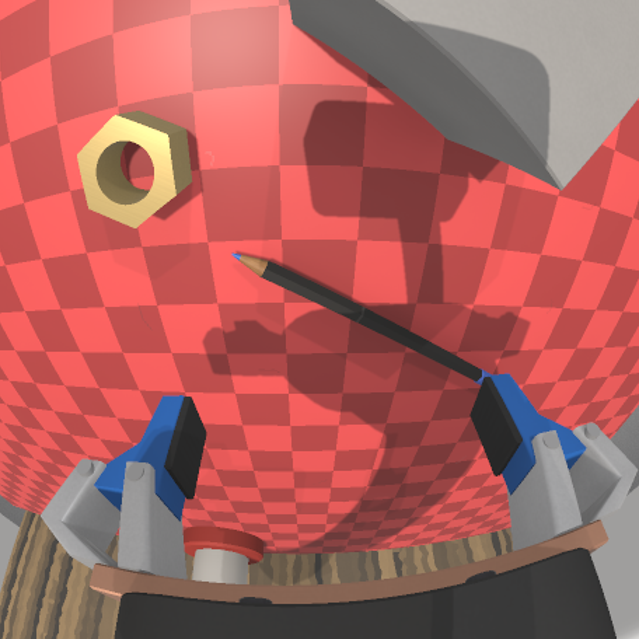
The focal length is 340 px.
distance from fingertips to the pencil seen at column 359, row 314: 0.05 m
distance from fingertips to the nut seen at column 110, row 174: 0.10 m
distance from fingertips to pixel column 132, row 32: 0.14 m
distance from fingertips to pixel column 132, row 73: 0.12 m
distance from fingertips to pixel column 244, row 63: 0.11 m
